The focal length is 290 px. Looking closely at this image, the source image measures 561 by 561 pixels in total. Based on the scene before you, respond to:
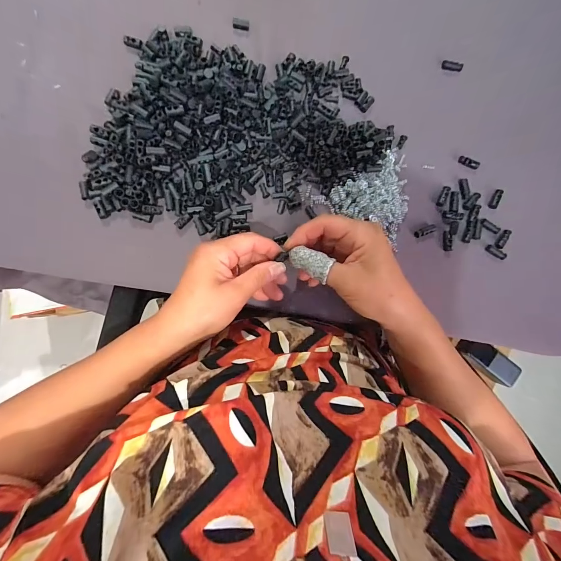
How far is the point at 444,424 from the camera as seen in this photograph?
0.21 metres

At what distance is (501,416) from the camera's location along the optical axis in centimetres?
27.6

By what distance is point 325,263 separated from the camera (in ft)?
0.83

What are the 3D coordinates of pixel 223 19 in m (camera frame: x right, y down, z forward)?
(-0.067, -0.309, 0.344)

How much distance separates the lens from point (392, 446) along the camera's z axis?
194 millimetres

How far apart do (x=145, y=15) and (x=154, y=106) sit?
5.12 inches

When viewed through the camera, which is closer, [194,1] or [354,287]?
[354,287]

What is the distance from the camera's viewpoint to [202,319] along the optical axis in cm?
24.3

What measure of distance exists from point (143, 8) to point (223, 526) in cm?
49.2

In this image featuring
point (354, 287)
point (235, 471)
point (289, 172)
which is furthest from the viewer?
point (289, 172)

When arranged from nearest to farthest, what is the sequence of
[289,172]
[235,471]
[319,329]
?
[235,471] < [319,329] < [289,172]

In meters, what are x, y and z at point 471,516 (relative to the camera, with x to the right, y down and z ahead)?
(0.114, 0.141, 0.174)

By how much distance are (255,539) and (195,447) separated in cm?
5.6

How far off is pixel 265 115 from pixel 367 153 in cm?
12.1

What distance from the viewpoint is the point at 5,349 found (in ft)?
2.59

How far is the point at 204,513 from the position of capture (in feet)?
0.52

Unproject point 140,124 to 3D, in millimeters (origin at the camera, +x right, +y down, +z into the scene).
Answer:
(-143, -159, 296)

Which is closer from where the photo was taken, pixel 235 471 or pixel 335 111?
pixel 235 471

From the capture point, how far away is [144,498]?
156 millimetres

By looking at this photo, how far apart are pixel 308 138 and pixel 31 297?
2.315ft

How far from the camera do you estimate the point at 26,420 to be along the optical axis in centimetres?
23.0

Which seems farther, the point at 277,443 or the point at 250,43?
the point at 250,43

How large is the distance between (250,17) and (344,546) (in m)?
0.50
